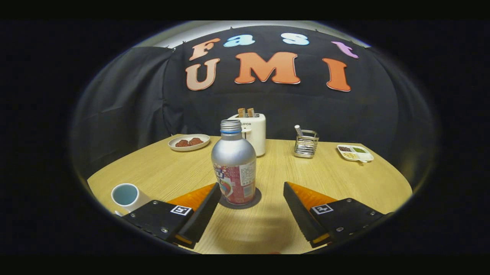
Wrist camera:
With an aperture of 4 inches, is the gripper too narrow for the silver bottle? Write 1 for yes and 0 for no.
0
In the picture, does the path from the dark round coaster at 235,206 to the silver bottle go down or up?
Up
